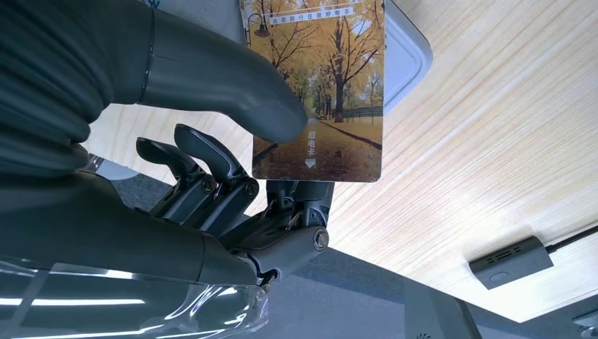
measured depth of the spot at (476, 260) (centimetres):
36
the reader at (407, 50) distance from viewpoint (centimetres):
17
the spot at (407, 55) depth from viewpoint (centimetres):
18
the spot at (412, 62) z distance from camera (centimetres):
18
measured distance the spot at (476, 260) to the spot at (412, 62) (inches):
11
